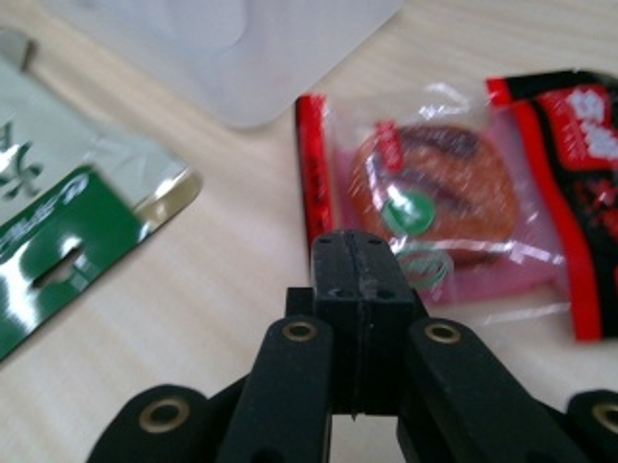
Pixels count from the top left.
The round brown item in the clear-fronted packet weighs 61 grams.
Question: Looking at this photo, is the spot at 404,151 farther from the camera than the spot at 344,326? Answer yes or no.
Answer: Yes.

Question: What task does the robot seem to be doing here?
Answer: It seems to be getting ready to pick up one of the packets on the table.

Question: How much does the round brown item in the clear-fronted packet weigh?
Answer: 61 grams

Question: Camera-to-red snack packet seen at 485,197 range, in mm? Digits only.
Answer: 151

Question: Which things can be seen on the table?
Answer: There is a clear-fronted packet with a round brown item inside, a red and black packet, a green and silver packet, and a translucent plastic object.

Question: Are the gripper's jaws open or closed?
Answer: The gripper's jaws are closed together.

